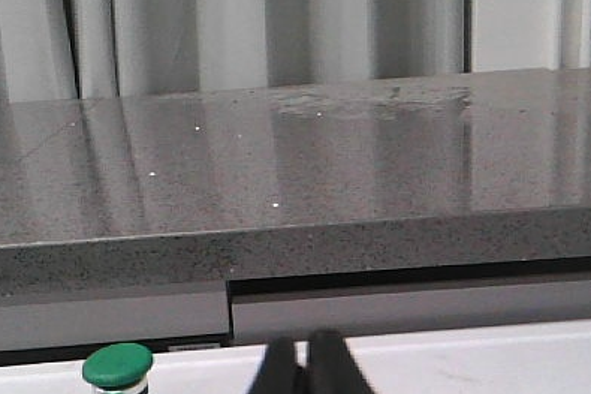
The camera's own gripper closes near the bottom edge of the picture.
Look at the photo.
Given the gripper's current pointing direction, how far ahead of the fingertips is the green button?
24.4 centimeters
quick check: the green button left or right of the tool tip
left
